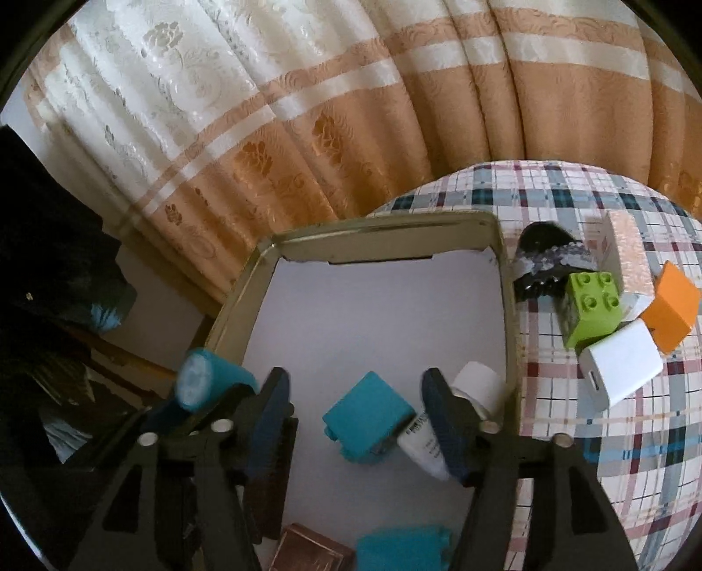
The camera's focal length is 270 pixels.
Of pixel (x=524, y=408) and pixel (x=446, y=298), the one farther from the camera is pixel (x=446, y=298).
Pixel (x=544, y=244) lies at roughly 14.1 cm from the camera.
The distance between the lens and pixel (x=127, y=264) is 85.0 cm.
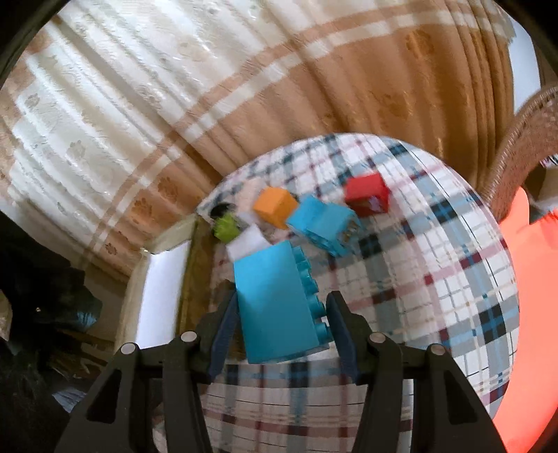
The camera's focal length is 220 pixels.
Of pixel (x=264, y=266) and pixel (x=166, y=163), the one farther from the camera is pixel (x=166, y=163).
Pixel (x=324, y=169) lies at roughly 29.0 cm from the camera.
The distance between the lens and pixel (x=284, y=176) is 33.7 cm.
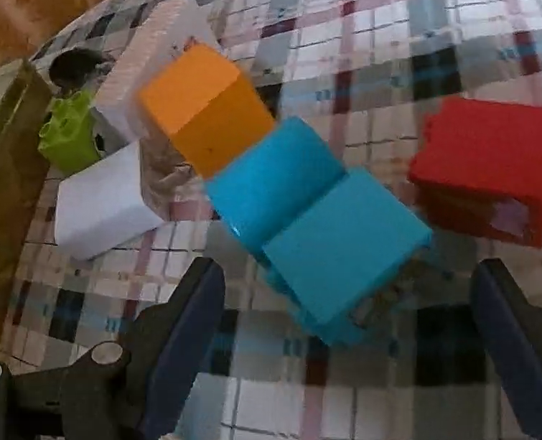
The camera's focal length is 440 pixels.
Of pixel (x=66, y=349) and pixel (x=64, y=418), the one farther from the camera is pixel (x=66, y=349).
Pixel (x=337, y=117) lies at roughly 17.8 cm from the camera.
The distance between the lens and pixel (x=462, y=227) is 12.9 cm.
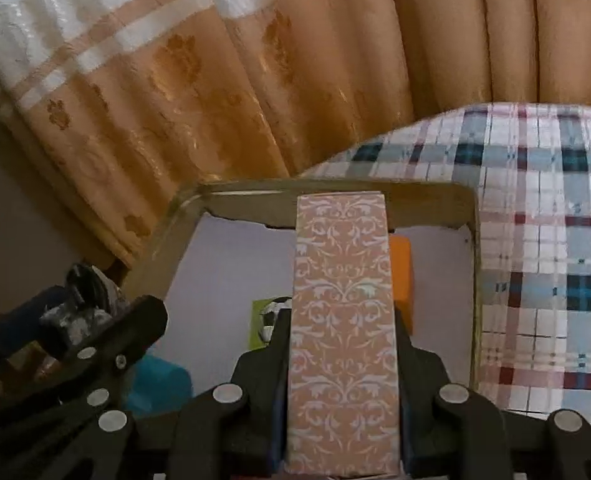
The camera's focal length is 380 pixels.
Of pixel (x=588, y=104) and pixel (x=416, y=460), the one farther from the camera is pixel (x=588, y=104).
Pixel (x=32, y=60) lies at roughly 57.6 cm from the camera.
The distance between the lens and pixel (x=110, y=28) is 41.6 cm.
